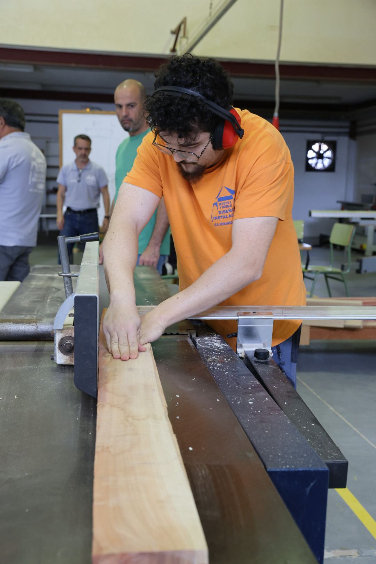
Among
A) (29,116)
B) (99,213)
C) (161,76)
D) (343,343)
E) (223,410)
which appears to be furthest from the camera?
(29,116)

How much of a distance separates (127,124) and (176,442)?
2.86 metres

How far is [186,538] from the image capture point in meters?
0.58

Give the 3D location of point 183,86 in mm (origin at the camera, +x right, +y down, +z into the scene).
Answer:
(-11, -489, 1227)

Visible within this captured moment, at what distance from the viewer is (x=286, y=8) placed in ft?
20.4

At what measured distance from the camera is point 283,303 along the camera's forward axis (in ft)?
5.37

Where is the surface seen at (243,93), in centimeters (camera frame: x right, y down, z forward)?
(123, -420, 1089)

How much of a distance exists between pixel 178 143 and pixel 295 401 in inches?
28.7

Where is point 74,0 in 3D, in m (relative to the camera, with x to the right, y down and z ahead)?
(-1.37, -3.40, 5.93)

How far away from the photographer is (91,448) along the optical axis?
90 centimetres

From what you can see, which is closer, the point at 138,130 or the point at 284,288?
the point at 284,288

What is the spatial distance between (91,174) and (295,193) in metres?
8.38

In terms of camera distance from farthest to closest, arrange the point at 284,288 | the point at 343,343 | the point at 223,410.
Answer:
the point at 343,343 > the point at 284,288 > the point at 223,410

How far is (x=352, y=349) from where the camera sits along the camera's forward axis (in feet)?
14.6

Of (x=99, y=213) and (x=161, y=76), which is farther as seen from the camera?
(x=99, y=213)

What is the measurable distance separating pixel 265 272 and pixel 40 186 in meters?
2.76

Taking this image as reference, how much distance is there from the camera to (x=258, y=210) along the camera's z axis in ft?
4.29

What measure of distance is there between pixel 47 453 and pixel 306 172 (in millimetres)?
12965

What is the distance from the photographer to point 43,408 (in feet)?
3.46

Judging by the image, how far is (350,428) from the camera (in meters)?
2.88

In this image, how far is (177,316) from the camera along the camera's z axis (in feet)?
4.27

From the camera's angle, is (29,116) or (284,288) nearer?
(284,288)

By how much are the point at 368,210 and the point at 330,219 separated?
12.3 feet
